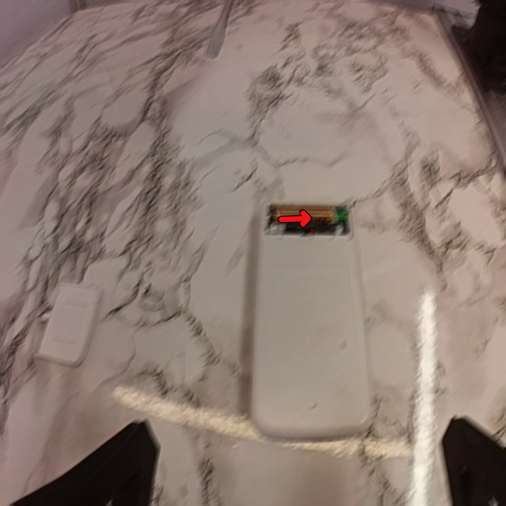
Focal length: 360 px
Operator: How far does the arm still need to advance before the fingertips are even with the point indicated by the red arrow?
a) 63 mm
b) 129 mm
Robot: b
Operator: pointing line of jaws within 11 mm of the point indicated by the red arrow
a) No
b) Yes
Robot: a
